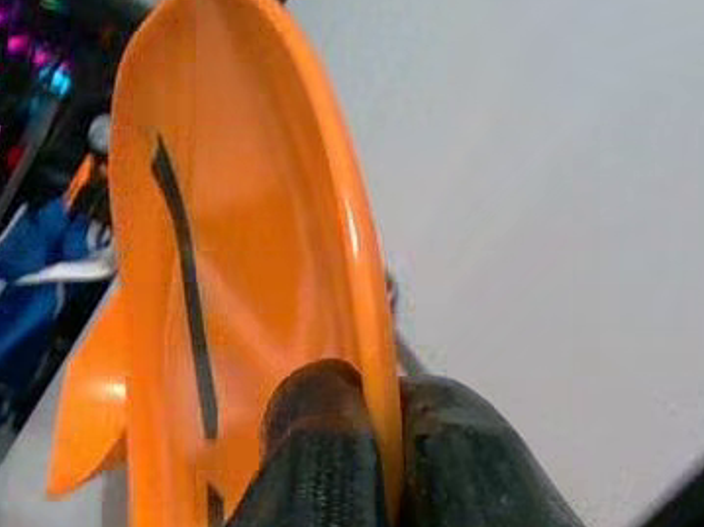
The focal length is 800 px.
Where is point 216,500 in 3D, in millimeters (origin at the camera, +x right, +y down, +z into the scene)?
(-34, 60, 197)

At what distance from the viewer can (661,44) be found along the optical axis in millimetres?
248

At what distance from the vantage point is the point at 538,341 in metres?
0.228

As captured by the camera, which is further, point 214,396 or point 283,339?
point 214,396

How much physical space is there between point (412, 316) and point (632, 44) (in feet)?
0.372

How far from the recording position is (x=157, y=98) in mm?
200

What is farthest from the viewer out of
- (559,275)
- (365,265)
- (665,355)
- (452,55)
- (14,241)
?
(14,241)

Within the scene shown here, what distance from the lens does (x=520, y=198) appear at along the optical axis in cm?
27.1

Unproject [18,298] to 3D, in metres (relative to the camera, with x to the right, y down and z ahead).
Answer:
(-0.392, 0.041, 0.920)

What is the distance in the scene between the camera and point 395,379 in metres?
0.082

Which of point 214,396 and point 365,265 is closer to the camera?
point 365,265

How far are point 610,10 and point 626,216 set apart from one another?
9.1cm

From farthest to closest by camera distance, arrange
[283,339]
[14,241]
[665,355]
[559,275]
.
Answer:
[14,241] → [559,275] → [665,355] → [283,339]

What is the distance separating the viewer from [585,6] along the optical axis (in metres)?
0.294

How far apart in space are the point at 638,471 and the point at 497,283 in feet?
0.286

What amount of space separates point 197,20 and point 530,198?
0.458 feet

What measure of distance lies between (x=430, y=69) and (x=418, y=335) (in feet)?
0.537

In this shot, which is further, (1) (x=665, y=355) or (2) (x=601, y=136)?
(2) (x=601, y=136)

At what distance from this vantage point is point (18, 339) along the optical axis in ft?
3.006

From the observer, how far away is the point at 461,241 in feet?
0.945

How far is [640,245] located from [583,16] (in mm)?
112

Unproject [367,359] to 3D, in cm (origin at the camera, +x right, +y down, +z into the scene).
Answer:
(0.2, 1.0, 8.2)

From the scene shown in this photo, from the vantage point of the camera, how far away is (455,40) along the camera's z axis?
15.00 inches
